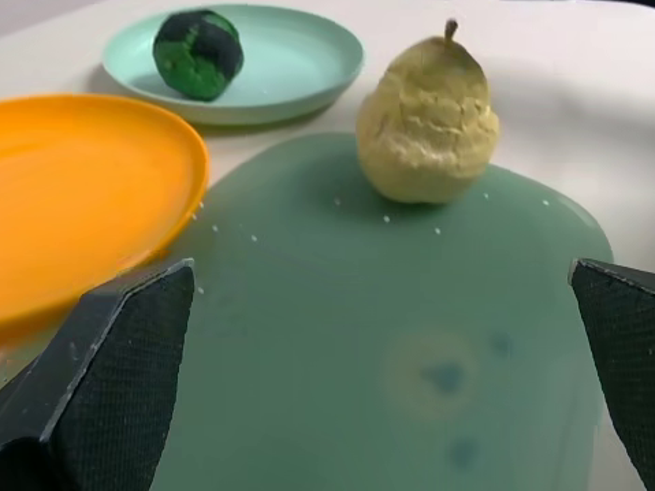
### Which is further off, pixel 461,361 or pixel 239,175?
pixel 239,175

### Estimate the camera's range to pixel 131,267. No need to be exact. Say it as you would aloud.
two hundred fifteen millimetres

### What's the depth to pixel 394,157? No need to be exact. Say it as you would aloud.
two hundred fifty-nine millimetres

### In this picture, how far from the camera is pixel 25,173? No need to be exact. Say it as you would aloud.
three hundred four millimetres

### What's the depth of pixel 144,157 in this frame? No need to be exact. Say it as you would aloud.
three hundred sixteen millimetres

